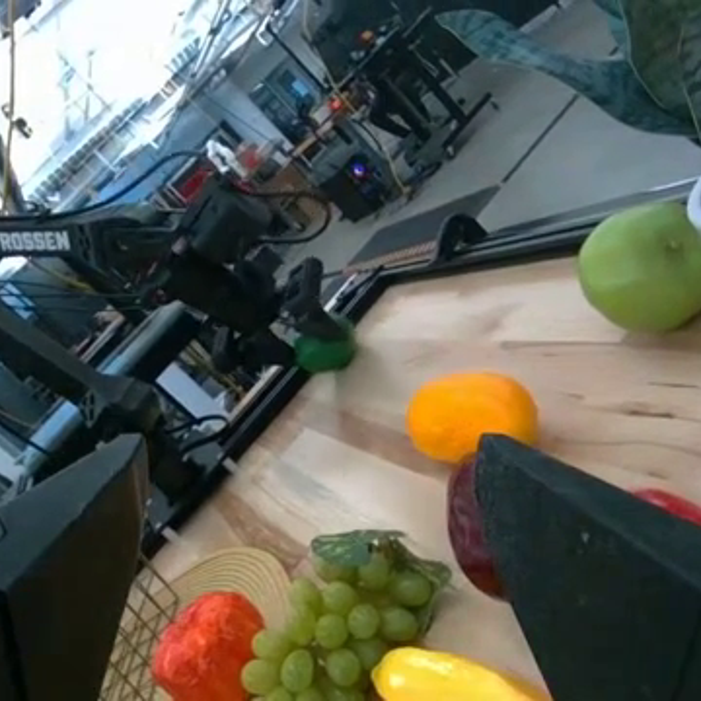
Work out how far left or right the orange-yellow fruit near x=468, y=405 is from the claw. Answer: Right by 12 cm
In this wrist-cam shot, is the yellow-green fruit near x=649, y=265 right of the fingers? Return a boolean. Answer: True
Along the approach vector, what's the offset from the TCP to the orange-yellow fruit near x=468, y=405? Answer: 25 cm
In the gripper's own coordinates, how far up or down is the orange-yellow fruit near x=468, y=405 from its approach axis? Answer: Down by 11 cm
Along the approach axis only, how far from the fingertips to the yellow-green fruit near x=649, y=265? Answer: 24 cm
